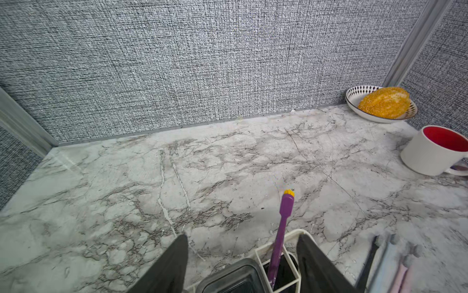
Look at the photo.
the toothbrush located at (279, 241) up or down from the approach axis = down
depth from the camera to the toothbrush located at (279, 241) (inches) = 7.3
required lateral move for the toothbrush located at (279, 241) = right
